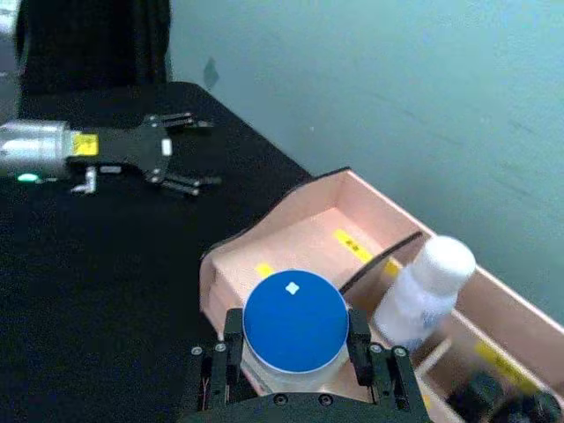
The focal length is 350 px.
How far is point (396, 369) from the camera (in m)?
0.129
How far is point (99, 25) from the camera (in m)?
0.790
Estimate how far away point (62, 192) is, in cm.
48.6
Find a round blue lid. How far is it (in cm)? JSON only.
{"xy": [291, 339], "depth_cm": 15.0}
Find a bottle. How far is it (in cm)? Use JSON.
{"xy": [421, 295], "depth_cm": 24.1}
